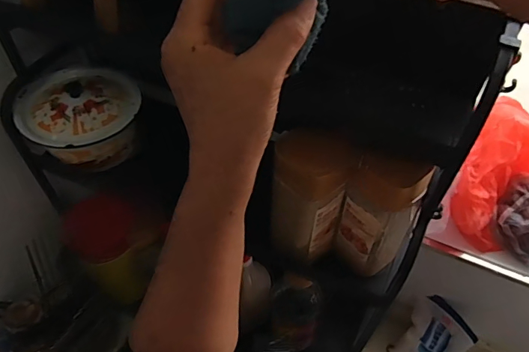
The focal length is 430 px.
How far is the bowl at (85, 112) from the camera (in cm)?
56.0
